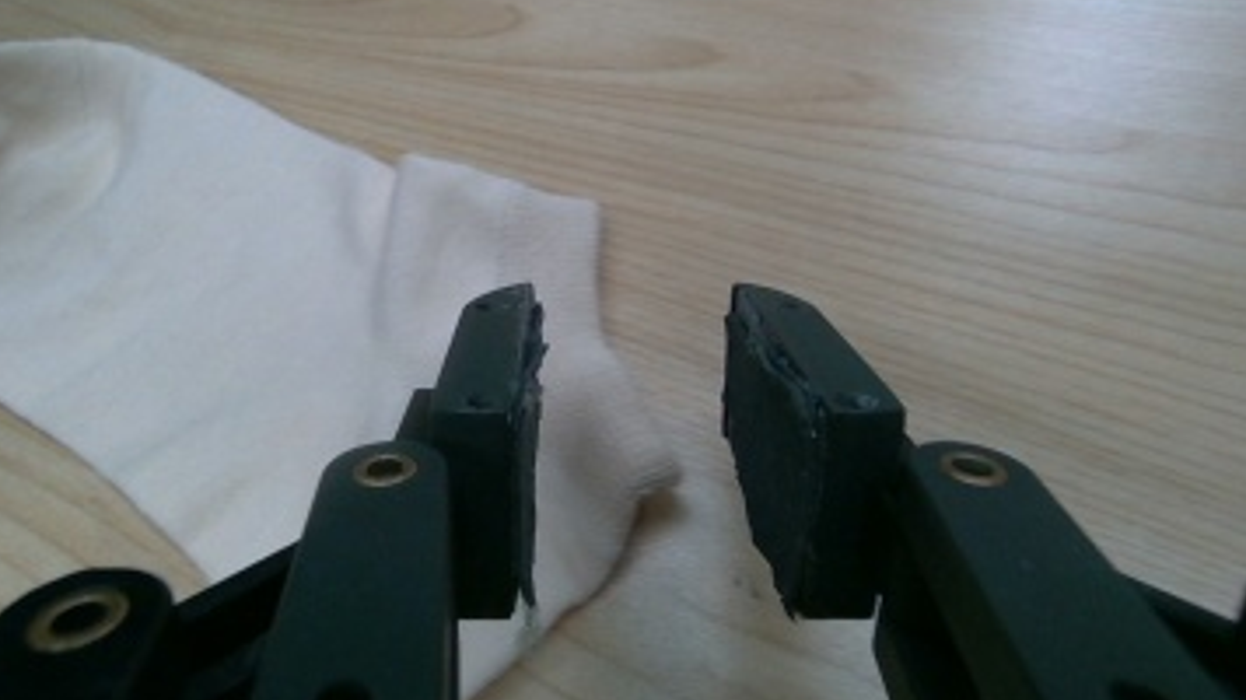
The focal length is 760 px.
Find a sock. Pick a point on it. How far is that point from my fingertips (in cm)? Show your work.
Where the fingertips would meet: pixel (632, 351), depth ≈ 11.2 cm
Sock: pixel (187, 309), depth ≈ 15.4 cm
Forward = object depth − fingertip depth = 15.4 − 11.2 = 4.2 cm
Right of the fingertips ≈ -8.7 cm
Down from the fingertips ≈ -0.6 cm
Distance = √(forward² + right² + down²) = √(4.2² + (-8.7)² + (-0.6)²) = 9.7 cm
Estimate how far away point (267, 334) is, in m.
0.148
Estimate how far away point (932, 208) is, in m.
0.142
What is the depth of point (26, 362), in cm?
15.2
